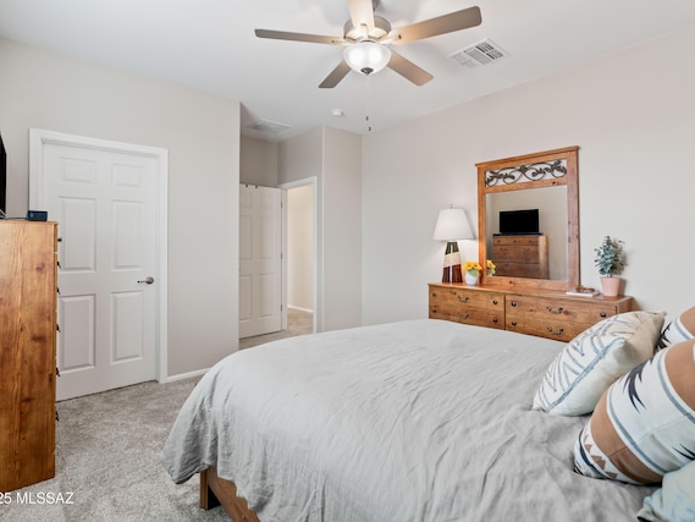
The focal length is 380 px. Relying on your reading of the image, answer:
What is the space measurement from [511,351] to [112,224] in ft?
10.5

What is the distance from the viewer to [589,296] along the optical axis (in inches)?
110

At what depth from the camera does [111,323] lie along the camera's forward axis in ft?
10.9

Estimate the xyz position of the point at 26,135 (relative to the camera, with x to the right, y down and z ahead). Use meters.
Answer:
(-2.33, -0.91, 2.85)

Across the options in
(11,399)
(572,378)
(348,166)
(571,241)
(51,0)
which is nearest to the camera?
(572,378)

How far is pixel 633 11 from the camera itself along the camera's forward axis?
235 cm

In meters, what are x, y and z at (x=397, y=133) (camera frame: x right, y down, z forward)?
(0.60, -1.52, 4.57)

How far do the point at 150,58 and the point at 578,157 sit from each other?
349cm

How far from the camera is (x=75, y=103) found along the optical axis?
3040mm

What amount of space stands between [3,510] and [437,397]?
2077 millimetres

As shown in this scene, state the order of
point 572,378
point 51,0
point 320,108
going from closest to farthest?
point 572,378 → point 51,0 → point 320,108

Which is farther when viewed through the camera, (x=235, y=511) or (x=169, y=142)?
(x=169, y=142)

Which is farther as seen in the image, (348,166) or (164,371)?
(348,166)

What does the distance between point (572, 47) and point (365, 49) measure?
5.41 feet

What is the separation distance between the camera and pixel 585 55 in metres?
2.90

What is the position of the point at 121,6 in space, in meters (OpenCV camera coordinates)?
(-1.38, -1.55, 2.39)

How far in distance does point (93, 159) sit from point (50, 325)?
1699mm

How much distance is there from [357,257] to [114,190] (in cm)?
274

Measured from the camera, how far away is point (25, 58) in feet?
9.33

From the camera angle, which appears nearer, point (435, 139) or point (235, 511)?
point (235, 511)

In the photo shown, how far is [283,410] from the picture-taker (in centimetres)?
128

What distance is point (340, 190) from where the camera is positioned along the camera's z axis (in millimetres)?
4797

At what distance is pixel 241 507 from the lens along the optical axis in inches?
57.1
